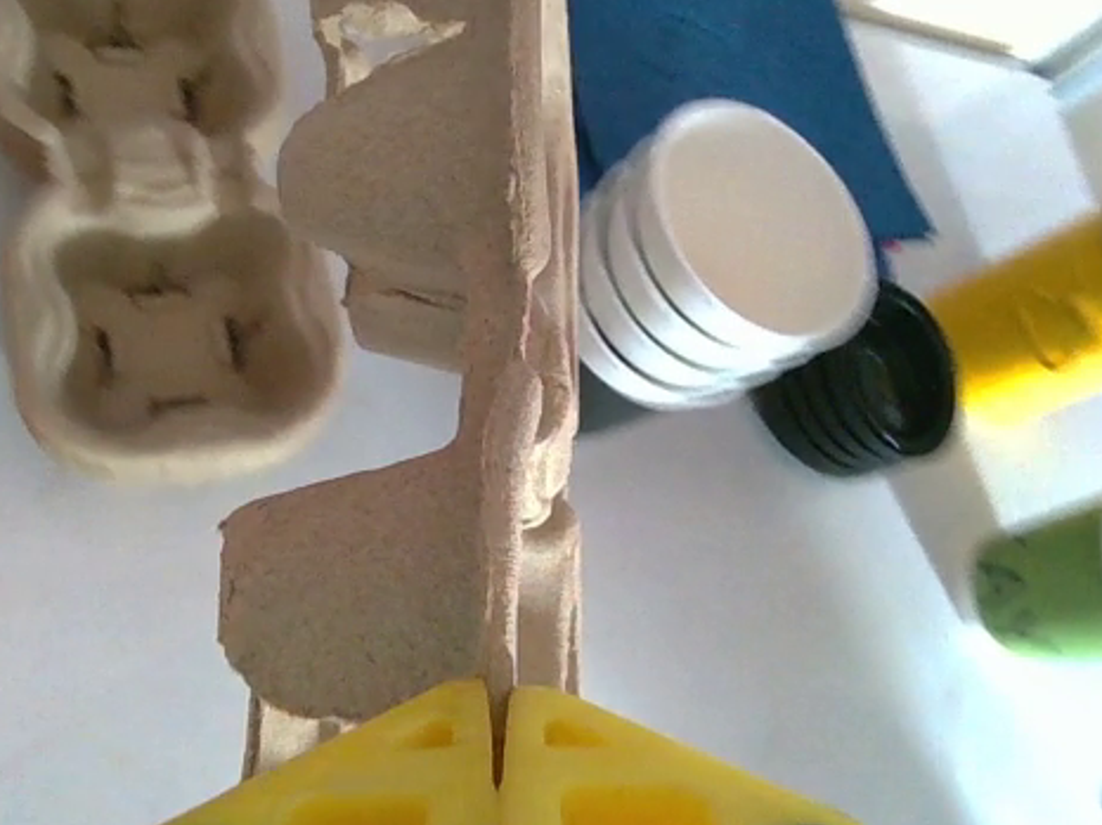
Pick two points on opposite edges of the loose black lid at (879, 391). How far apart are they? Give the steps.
Physical size: about 9.7 cm
Edges: (799, 459), (946, 336)
Size in the image = sqrt((946 - 799)^2 + (459 - 336)^2) = 192 px
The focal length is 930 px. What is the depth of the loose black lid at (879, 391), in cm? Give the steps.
Distance = focal length * physical size / size in the image = 930 * 9.7 / 192 = 47.0 cm
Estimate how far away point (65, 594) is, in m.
0.323
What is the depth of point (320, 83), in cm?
44.1
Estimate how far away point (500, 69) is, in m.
0.127
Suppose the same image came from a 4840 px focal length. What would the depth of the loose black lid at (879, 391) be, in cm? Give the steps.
Distance = focal length * physical size / size in the image = 4840 * 9.7 / 192 = 244.5 cm
